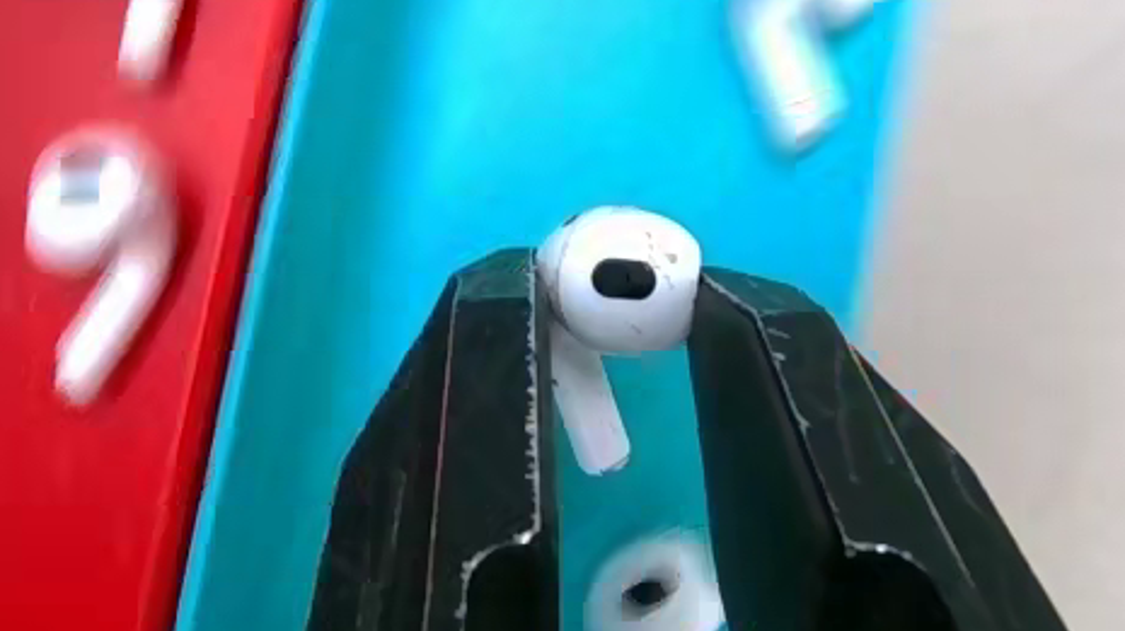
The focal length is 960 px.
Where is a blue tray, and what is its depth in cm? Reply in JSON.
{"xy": [518, 64], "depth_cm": 12.9}
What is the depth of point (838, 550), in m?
0.06
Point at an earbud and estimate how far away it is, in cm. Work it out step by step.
Location: (97, 209)
Edge pixels: (101, 129), (101, 390)
Size in pixels = 390 − 129 = 261 px
Physical size ≈ 3.5 cm
Distance from the camera = focal length × physical size / size in pixels = 960 × 3.5 / 261 = 12.9 cm
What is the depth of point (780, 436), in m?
0.07
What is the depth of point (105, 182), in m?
0.12
